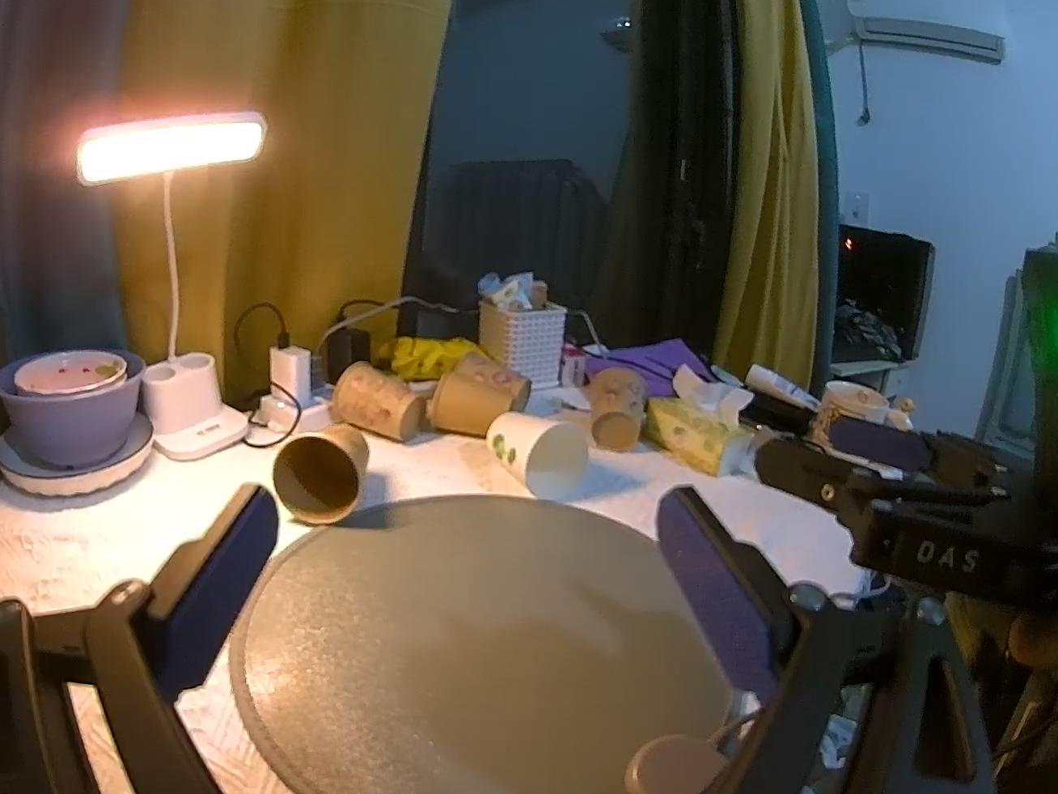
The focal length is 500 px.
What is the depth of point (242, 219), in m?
0.471
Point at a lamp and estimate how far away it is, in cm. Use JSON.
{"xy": [194, 422], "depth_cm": 46.8}
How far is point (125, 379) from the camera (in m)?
0.401
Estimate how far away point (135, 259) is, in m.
0.425
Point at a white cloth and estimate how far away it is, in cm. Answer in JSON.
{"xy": [113, 547], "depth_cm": 28.6}
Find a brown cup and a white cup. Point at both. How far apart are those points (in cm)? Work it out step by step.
Brown cup: at (320, 470), depth: about 39.4 cm
White cup: at (540, 452), depth: about 43.0 cm
Offset in the image plane: about 18.8 cm
Depth offset = 43.0 - 39.4 = 3.6 cm
Straight-line distance = sqrt(offset in the image plane^2 + depth offset^2) = sqrt(18.8^2 + 3.6^2) = 19.1 cm
